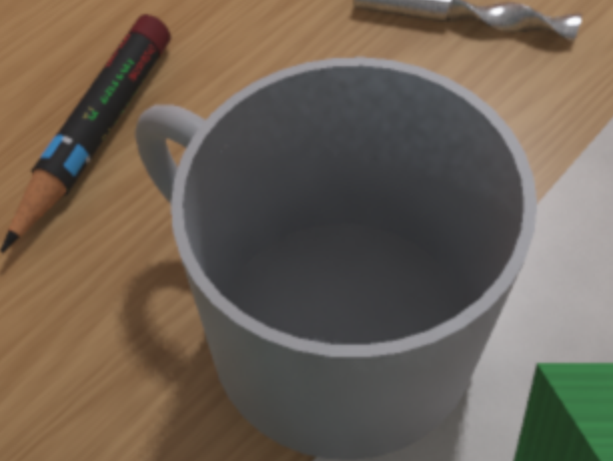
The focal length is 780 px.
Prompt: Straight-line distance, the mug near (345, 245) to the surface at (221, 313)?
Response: 10.7 cm.

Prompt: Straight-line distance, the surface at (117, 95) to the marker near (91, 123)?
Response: 1.8 cm.

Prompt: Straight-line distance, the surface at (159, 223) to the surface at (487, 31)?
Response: 16.2 cm.

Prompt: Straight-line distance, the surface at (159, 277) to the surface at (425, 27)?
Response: 16.0 cm.

